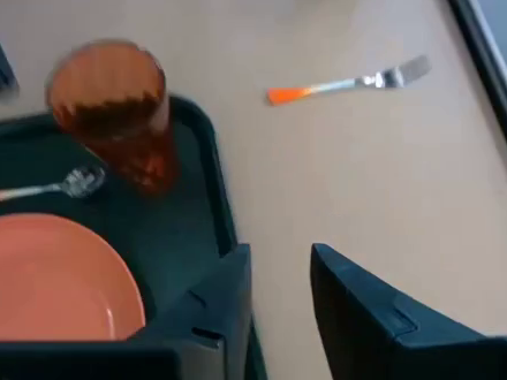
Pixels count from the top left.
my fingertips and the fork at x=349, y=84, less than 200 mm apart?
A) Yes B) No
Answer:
B
